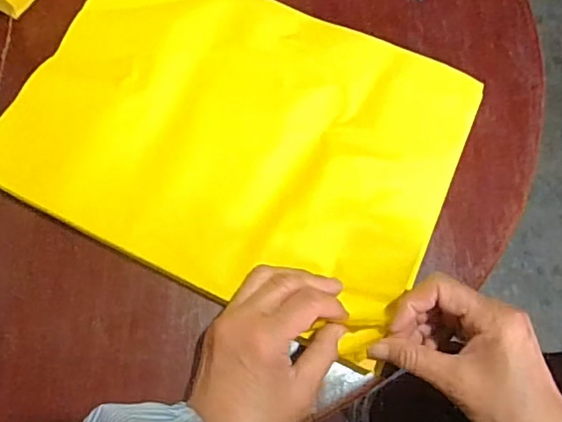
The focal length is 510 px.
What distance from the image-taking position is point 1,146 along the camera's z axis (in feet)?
1.33

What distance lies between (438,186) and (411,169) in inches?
1.10

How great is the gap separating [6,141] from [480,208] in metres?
0.40

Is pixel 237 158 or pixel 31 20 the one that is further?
pixel 31 20

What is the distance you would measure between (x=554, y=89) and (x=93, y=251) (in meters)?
1.09

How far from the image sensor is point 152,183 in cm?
41.3

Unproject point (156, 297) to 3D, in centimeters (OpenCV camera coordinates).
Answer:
(-10.0, 6.9, 40.3)

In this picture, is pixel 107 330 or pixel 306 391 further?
pixel 107 330

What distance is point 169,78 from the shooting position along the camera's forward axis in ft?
1.44

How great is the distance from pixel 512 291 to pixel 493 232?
59.4cm

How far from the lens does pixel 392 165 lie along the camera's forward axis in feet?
1.42

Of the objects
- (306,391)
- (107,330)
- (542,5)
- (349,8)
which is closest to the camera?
(306,391)

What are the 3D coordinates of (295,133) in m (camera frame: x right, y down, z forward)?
(0.012, -0.066, 0.438)

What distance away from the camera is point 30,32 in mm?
480

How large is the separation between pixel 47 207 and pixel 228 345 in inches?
7.45

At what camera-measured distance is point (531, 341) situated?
0.34 m

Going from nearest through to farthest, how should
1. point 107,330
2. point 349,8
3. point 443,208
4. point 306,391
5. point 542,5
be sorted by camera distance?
point 306,391 → point 107,330 → point 443,208 → point 349,8 → point 542,5

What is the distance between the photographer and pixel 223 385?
1.064 ft

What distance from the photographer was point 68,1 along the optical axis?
0.50 meters

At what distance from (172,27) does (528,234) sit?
801 mm

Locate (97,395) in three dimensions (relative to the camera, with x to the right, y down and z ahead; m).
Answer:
(-0.138, 0.137, 0.380)

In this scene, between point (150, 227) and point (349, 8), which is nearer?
point (150, 227)

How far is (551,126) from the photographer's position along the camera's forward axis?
108.9 cm
